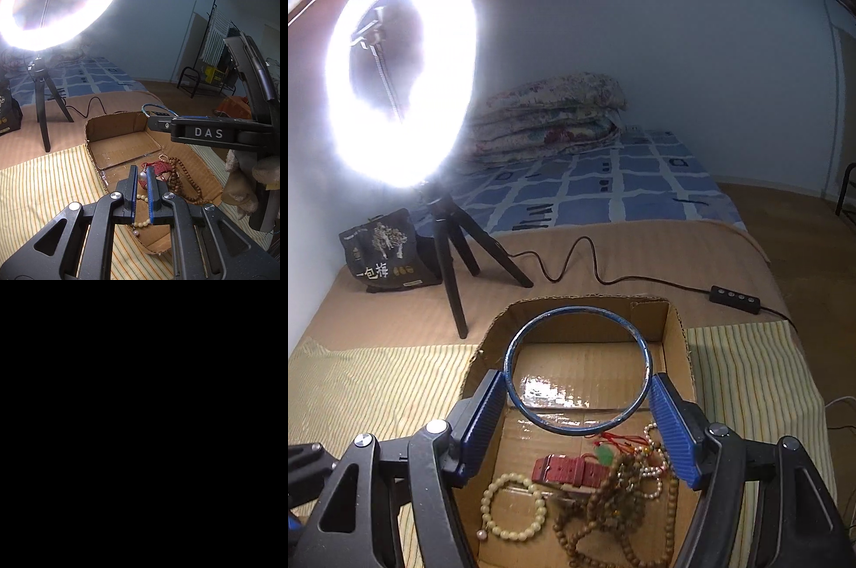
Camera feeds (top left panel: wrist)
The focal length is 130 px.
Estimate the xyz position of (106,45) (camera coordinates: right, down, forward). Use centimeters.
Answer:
(-38.4, -106.3, 117.8)

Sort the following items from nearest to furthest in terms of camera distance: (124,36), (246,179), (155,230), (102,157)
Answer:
(246,179), (155,230), (102,157), (124,36)

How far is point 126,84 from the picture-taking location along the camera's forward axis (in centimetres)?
64.8

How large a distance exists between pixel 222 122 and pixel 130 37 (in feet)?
5.53

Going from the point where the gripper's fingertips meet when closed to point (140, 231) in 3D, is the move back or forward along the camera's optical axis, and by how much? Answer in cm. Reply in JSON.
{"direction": "forward", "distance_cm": 3.9}

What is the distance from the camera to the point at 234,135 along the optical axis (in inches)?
2.92

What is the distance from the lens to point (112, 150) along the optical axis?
28.2 centimetres

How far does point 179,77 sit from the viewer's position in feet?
6.53

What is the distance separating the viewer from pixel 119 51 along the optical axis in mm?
1315

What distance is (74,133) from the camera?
12.11 inches

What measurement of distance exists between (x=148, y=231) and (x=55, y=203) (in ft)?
0.53

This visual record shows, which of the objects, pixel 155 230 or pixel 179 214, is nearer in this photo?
pixel 179 214

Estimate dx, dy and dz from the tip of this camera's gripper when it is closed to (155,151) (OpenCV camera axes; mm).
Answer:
(35, -5, 176)

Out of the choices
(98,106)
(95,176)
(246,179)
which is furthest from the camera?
(98,106)

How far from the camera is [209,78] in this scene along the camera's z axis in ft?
5.62

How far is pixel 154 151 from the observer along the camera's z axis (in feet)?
1.01

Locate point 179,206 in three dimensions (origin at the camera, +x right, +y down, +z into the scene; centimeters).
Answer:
(2.4, 4.0, 7.1)

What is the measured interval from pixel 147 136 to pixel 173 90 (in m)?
1.58

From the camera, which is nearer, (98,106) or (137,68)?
(98,106)

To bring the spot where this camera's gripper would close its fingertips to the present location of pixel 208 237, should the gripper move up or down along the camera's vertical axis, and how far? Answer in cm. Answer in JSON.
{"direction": "down", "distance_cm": 2.1}

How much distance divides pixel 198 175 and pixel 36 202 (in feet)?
1.02

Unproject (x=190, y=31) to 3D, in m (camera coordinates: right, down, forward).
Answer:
(0.777, -1.654, 1.422)

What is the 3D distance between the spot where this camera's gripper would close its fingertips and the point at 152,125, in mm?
58

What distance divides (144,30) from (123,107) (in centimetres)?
147.1

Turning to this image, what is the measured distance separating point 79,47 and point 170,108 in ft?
3.26

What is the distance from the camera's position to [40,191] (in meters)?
0.18
